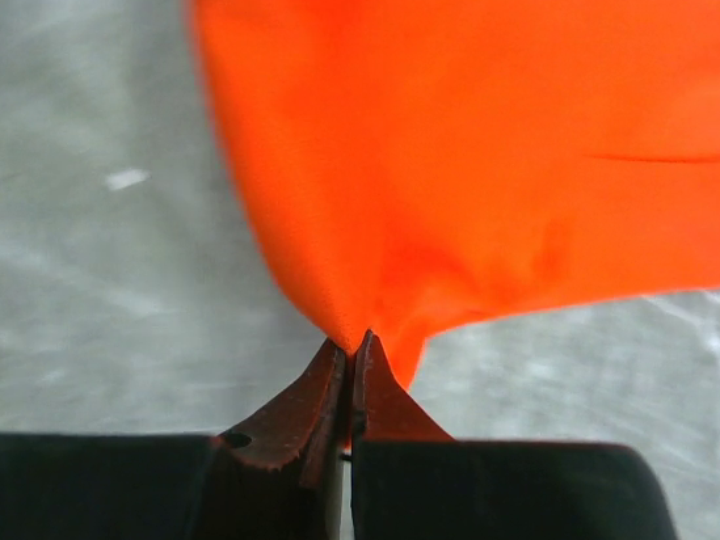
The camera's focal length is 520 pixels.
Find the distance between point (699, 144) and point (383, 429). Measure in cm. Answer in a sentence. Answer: I'd say 27.6cm.
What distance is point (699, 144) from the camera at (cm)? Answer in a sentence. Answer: The camera is 27.0cm from point (699, 144).
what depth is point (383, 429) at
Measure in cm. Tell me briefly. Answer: About 8.1cm.
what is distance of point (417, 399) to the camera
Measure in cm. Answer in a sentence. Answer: It's about 27.6cm away.
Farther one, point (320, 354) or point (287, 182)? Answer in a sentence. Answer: It's point (287, 182).
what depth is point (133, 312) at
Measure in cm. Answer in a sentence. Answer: It's 22.0cm away.
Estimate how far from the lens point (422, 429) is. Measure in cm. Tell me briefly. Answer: Estimated at 8.1cm.
